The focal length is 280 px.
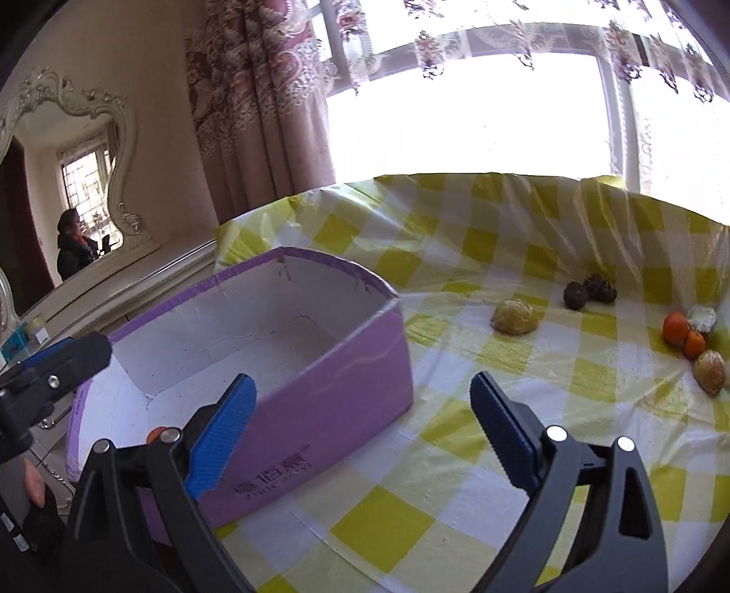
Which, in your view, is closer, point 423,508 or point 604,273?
point 423,508

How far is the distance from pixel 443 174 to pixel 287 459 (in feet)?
1.615

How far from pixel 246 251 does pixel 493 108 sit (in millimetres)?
505

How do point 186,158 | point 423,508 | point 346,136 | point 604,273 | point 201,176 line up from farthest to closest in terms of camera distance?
point 201,176
point 186,158
point 346,136
point 604,273
point 423,508

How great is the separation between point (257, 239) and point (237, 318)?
118 mm

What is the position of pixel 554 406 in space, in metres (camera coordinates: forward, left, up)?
(0.209, -0.182, -0.100)

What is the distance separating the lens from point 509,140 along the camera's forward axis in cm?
40.7

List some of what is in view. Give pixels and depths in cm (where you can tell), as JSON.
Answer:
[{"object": "yellow-and-white checked plastic tablecloth", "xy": [456, 455], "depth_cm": 19.9}, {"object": "yellowish film-wrapped fruit", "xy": [513, 316]}]

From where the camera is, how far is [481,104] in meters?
0.407

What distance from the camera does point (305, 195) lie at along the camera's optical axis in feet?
1.440

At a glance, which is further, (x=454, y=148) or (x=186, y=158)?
(x=186, y=158)

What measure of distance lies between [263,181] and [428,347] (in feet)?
1.673

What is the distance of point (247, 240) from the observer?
377 mm

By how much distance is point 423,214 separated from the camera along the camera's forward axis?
0.502 meters

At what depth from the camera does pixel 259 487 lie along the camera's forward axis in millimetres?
165

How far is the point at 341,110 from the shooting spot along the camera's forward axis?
593 millimetres

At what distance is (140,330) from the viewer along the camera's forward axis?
28.8cm

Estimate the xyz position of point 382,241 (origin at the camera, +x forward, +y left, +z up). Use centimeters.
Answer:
(46.0, -3.0, 9.8)
